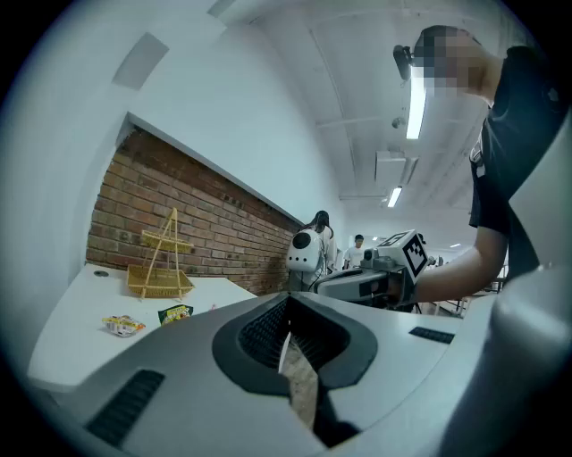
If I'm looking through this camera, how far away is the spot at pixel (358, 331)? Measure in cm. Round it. Approximately 5 centimeters.
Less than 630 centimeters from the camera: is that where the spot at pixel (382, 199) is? Yes.
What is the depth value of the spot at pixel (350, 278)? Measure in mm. Approximately 171 millimeters.
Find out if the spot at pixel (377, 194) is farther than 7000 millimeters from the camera No.
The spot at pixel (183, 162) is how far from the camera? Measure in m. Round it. Approximately 0.64 meters.
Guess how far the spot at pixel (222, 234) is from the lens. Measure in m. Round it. Approximately 0.92 meters.
